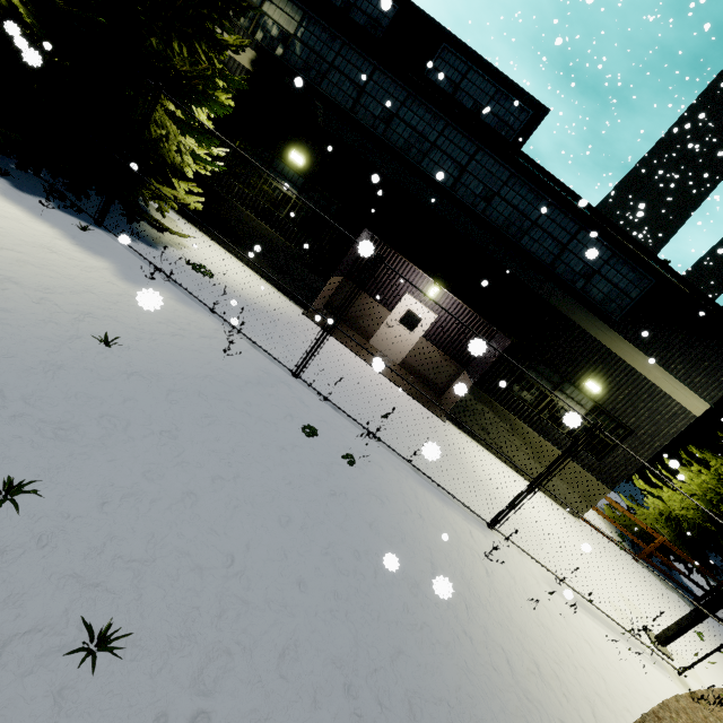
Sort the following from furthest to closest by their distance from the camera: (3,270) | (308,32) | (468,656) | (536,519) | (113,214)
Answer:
(308,32) > (536,519) > (113,214) > (3,270) > (468,656)

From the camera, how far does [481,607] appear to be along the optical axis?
5426 mm

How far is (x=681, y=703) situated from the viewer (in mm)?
6820

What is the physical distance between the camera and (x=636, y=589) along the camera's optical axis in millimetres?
10656

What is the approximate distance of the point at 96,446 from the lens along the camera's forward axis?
3.64 metres

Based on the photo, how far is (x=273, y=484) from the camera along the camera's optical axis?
4770 millimetres

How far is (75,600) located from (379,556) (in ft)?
11.1

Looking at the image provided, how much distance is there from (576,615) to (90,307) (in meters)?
10.2

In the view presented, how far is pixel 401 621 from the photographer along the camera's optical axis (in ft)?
13.9

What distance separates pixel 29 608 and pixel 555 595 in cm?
827

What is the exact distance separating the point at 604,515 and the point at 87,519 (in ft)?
50.0

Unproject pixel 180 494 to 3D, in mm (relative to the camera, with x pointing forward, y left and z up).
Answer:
(3775, 1894, -1386)

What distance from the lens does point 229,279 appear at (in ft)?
34.0

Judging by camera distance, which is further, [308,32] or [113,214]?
[308,32]

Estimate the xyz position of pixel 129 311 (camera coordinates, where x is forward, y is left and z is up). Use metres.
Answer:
(5.93, 3.81, 0.83)

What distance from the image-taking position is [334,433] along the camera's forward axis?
6918 mm

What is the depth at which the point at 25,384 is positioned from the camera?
371 centimetres

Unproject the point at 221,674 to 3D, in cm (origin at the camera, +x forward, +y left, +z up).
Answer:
(276, 107, -239)

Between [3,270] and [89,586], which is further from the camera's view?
[3,270]

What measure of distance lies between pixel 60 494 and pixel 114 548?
669 millimetres

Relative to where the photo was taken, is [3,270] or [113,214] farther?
[113,214]

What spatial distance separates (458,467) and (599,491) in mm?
6496

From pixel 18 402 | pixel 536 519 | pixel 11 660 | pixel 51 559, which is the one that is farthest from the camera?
pixel 536 519
